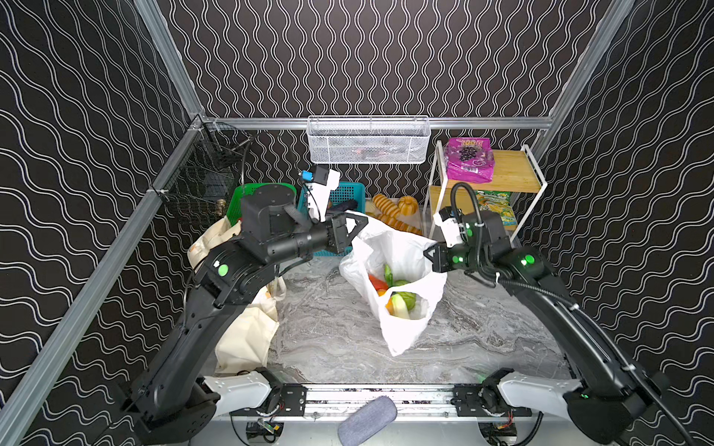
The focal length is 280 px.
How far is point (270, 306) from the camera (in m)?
0.719
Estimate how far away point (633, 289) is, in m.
0.660
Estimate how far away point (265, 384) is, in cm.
63.5
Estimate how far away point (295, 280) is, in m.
1.003
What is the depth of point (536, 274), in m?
0.463
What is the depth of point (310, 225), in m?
0.455
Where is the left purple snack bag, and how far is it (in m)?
(472, 160), 0.816 m
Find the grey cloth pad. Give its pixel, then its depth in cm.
(380, 411), 71.9 cm
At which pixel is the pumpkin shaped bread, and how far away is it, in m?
(408, 205), 1.180 m
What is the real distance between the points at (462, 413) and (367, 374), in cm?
27.0
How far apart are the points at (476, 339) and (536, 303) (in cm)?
46.7
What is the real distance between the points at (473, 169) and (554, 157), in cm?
39.3
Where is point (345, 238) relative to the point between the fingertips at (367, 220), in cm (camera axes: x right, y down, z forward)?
-4.0, 3.3, -4.0
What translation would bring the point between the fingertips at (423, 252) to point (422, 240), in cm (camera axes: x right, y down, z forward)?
-1.6, -3.1, -6.2
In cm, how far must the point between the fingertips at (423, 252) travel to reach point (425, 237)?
7.7
